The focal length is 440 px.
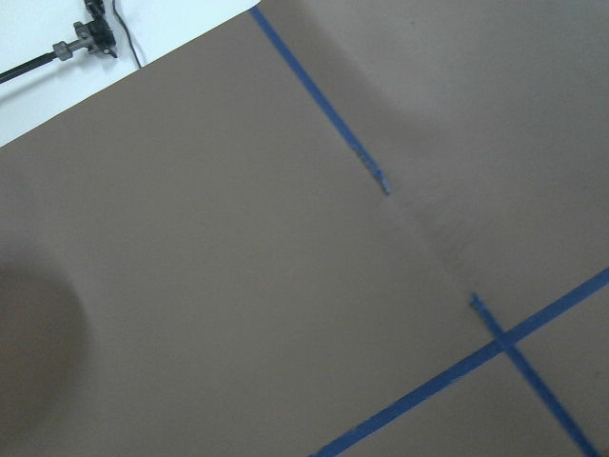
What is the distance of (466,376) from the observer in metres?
0.321

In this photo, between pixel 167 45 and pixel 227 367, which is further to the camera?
pixel 167 45

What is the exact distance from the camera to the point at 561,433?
30.2 cm

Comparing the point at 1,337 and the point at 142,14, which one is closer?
the point at 1,337

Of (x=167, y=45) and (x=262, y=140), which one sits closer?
(x=262, y=140)

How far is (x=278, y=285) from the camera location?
0.356 metres

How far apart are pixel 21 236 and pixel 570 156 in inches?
18.96

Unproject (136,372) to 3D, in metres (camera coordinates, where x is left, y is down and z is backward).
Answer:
(0.130, 0.110, -0.343)

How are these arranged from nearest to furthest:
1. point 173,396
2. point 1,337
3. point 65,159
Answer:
point 173,396 → point 1,337 → point 65,159

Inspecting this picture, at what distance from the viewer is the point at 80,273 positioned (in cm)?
37.5

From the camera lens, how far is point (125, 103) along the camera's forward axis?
434 mm

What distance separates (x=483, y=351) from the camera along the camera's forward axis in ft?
1.068

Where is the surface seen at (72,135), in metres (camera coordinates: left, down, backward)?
(0.223, -0.092, -0.425)

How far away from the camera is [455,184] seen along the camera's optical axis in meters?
0.373

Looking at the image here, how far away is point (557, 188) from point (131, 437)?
0.386 meters

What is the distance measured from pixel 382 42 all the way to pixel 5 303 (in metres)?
0.415

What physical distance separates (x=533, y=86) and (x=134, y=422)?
1.439 ft

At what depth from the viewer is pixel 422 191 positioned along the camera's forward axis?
374 mm

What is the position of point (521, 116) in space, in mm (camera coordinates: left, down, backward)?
(-192, -101, -391)

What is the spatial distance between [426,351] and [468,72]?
25.9 cm

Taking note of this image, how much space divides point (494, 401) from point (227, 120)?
32.2cm

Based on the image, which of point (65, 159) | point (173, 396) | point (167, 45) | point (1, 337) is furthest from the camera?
point (167, 45)

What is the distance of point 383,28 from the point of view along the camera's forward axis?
1.446 feet
